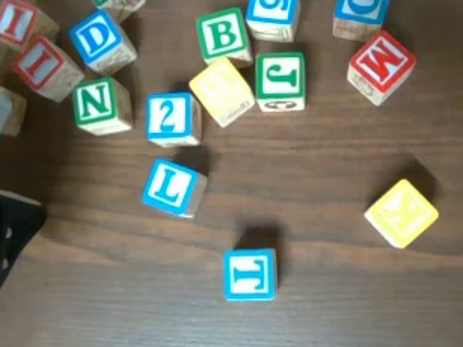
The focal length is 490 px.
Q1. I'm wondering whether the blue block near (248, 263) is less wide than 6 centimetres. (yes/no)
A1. yes

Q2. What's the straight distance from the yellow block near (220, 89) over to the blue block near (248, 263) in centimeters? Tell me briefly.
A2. It's about 11.2 centimetres.

